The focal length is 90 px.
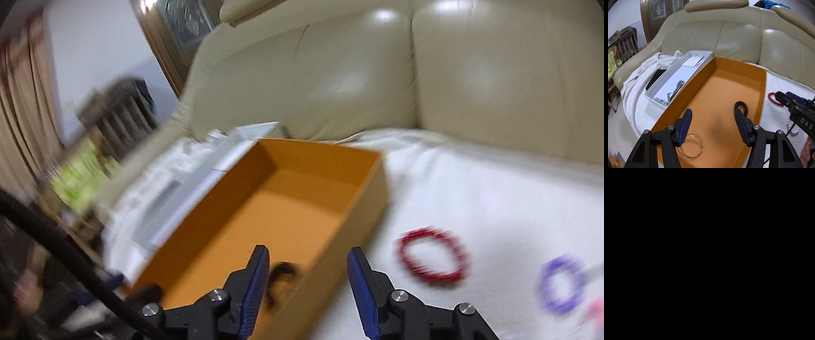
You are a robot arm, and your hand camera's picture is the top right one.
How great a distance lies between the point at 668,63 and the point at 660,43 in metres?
0.36

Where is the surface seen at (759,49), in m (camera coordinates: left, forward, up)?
(-0.251, 0.386, 0.185)

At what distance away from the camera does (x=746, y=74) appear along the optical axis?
303 millimetres

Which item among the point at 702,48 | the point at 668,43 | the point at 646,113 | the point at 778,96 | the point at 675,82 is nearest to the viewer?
the point at 778,96

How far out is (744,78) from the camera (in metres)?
0.31

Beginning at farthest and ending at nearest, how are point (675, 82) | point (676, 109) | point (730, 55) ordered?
point (730, 55) → point (675, 82) → point (676, 109)

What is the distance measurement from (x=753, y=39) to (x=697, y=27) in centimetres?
34.9

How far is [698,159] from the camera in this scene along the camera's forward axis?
140 millimetres

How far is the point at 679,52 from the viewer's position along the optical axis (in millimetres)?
472

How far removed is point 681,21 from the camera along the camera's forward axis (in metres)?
0.58

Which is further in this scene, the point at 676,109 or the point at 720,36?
the point at 720,36

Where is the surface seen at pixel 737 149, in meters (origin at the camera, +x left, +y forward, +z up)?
(-0.059, 0.151, -0.148)

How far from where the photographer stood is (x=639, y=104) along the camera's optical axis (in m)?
0.26

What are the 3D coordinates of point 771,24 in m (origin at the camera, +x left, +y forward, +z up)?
(-0.383, 0.365, 0.394)

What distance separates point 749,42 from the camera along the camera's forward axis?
0.39 meters

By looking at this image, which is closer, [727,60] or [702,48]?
[727,60]

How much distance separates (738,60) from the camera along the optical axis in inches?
16.25

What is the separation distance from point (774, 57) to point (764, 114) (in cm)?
31.0

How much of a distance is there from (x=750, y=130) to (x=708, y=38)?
476 mm

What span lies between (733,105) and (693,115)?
115 mm

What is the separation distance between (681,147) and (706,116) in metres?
0.10

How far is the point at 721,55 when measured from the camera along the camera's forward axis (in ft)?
1.40
